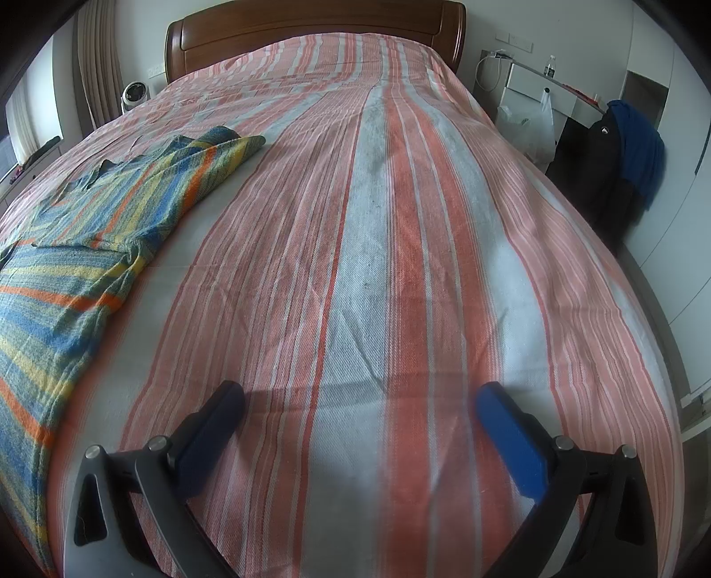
Input: Pick the farther one: pixel column 245, row 152 or the white plastic bag at pixel column 533, row 129. Answer in a sentence.
Output: The more distant is the white plastic bag at pixel column 533, row 129.
Input: Tell me how far into the scene pixel column 497, row 391 sits, measured from the camera. Answer in cm. Tell me briefly.
Output: 8.8 centimetres, roughly.
Input: Camera distance of pixel column 484, row 255, in cm? Tell me briefly.
Output: Looks like 14.5 centimetres.
Input: In this photo, does pixel column 520, row 140 lie less than 70 centimetres from the point the shot was taken from?
Output: Nope.
Input: Estimate the distance between the camera and pixel column 505, row 155. Answer in cm. Tell me briefly.
Output: About 24.8 centimetres from the camera.
